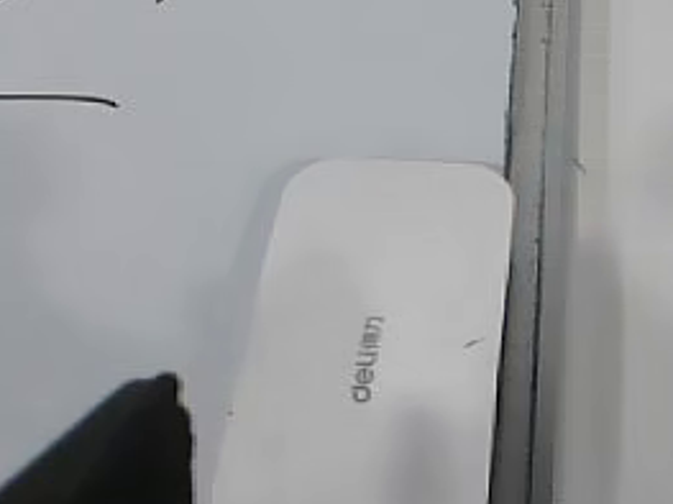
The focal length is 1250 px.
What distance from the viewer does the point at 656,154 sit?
1.183 ft

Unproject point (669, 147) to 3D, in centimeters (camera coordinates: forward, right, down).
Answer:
(36.1, 9.8, -3.1)

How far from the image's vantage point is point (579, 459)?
315 millimetres

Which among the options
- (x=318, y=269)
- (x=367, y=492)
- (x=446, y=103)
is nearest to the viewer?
(x=367, y=492)

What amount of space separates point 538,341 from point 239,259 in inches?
3.38

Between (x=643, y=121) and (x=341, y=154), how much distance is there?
0.298ft

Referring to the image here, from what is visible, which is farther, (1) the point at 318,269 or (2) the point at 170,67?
(2) the point at 170,67

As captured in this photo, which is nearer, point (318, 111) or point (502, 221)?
point (502, 221)

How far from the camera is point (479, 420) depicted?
28.2cm

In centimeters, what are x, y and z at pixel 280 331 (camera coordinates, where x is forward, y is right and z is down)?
(30.3, -1.3, 1.9)

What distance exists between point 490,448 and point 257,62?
161mm

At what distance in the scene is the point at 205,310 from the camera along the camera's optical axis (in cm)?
34.5

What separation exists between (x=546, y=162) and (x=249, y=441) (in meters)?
0.12

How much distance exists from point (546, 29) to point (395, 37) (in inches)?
1.84

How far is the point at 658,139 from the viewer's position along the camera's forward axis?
0.36 meters

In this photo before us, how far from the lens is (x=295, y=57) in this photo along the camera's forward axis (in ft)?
1.27

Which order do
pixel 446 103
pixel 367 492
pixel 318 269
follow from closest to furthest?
pixel 367 492 < pixel 318 269 < pixel 446 103

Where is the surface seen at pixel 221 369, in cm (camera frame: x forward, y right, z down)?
(33.5, -2.9, 3.0)

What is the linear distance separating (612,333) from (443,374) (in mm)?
65

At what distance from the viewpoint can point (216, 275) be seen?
351 millimetres

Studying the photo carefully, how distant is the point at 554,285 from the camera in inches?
13.24

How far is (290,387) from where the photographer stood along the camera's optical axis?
0.964ft

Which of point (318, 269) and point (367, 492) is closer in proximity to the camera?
point (367, 492)
